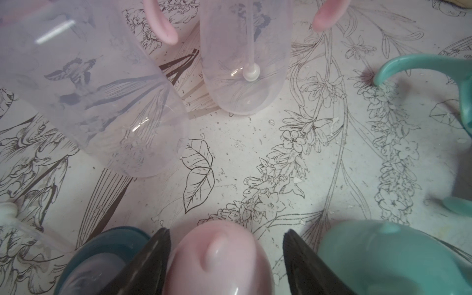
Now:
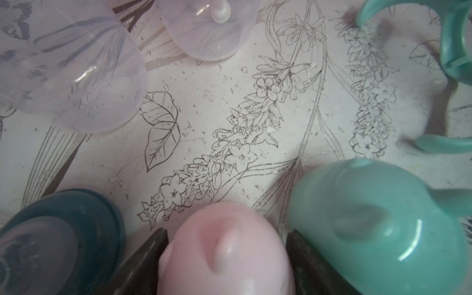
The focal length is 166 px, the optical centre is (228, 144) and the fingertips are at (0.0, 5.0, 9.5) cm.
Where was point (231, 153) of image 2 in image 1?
[261, 201]
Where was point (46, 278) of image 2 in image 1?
out of view
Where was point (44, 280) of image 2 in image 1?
out of view
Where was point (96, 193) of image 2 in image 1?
[143, 232]
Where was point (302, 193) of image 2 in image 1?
[330, 249]
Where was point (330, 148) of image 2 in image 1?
[355, 203]
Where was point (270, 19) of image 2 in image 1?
[293, 77]
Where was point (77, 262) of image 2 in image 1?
out of view
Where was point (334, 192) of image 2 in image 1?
[365, 256]
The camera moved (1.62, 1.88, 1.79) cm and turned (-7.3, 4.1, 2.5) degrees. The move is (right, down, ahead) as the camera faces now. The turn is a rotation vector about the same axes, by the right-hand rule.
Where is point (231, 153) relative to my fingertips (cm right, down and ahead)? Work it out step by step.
In image 1: (261, 201)
Lens distortion: small, but non-square pixels can throw off triangulation
Depth ≈ 12.7 cm
Right of the camera = (x - centre x) × depth / focal length = (231 - 228) × 12.7 / 166 = 0.2 cm
Down from the camera = (y - centre y) × depth / focal length = (153 - 144) × 12.7 / 166 = 0.7 cm
From the fingertips = (right, down, depth) - fingertips = (0.2, 0.7, 12.7) - (0.0, 5.0, 9.5) = (0.2, -4.3, 3.2) cm
Between the fingers? no
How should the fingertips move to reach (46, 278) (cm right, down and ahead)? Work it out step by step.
In image 1: out of view, so can't triangulate
Depth ≈ 8.0 cm
Right of the camera ≈ -8.8 cm
Down from the camera ≈ 6.1 cm
From the fingertips = (right, down, depth) - fingertips = (-8.8, 6.1, 8.0) - (0.0, 5.0, 9.5) = (-8.8, 1.1, -1.5) cm
Between the fingers? no
